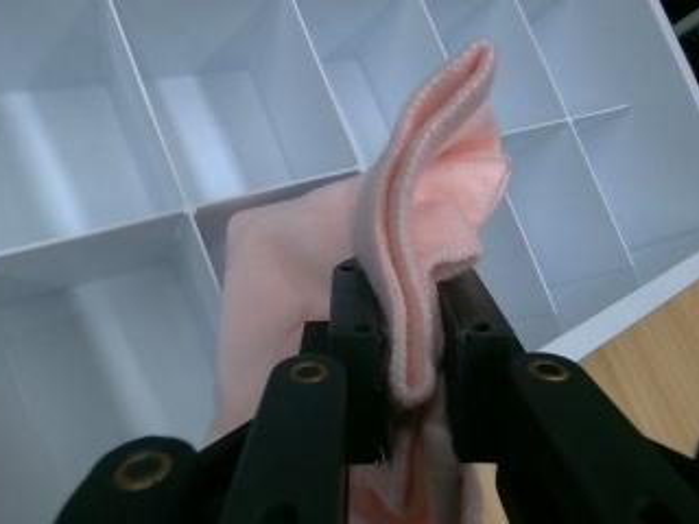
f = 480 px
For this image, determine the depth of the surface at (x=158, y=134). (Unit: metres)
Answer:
About 0.136 metres
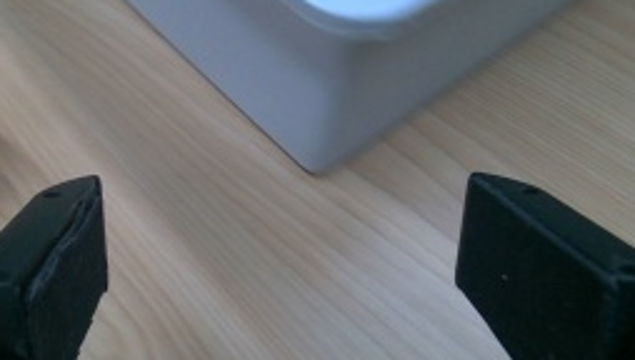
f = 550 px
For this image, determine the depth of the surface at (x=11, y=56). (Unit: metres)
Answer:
About 0.206 metres
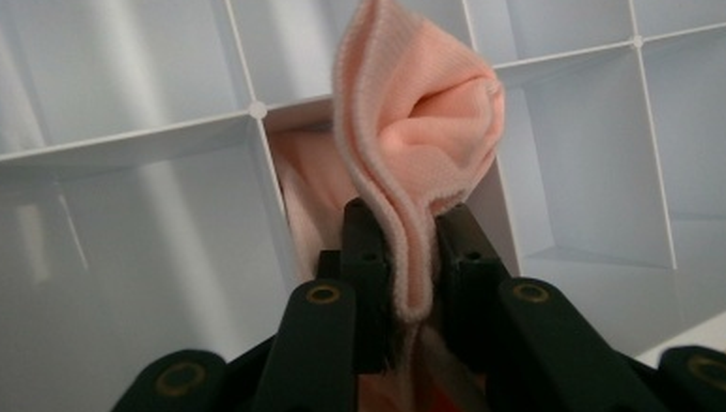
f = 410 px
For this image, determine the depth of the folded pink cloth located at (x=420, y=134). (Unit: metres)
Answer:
About 0.088 metres
